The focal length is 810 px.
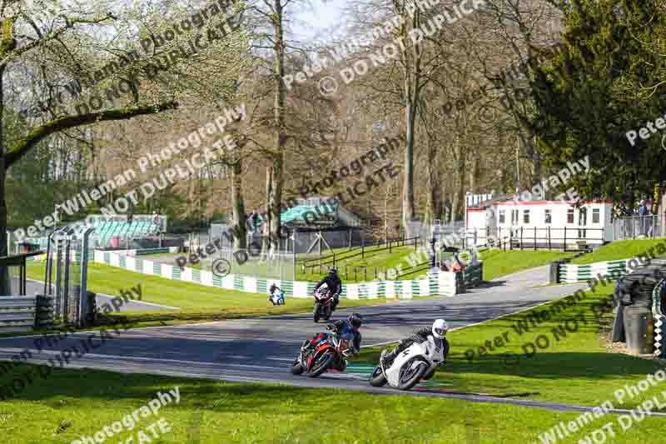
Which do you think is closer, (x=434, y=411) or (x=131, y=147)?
(x=434, y=411)

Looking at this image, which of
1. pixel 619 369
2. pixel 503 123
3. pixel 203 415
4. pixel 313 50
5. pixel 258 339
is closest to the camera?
pixel 203 415

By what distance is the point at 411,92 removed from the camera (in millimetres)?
54438

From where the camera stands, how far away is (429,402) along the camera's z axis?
11.9 m

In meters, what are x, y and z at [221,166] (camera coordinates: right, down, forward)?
(-6.94, -3.48, 50.28)

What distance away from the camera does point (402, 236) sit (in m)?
62.8

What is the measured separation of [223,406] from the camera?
11.8m

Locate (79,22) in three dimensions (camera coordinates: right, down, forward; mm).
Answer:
(-7212, -5661, 22906)

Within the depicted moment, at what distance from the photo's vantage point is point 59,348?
18.1m

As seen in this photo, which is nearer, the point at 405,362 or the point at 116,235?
the point at 405,362

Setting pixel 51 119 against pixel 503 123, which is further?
pixel 503 123

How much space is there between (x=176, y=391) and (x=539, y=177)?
4646cm

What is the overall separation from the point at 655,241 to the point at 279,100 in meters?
22.1

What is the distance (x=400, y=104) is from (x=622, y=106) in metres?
27.2

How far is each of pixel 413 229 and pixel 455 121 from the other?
10477 millimetres

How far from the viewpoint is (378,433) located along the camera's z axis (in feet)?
33.7

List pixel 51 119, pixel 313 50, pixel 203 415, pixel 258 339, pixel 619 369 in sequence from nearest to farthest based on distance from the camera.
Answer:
pixel 203 415
pixel 619 369
pixel 258 339
pixel 51 119
pixel 313 50

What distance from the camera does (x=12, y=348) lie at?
18.1 meters

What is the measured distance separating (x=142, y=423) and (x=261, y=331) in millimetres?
12417

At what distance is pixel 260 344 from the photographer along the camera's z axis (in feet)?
66.7

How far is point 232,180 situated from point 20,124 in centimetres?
2009

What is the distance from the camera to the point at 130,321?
24359 millimetres

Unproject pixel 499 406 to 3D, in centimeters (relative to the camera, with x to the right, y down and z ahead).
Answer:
(239, 266, 1159)
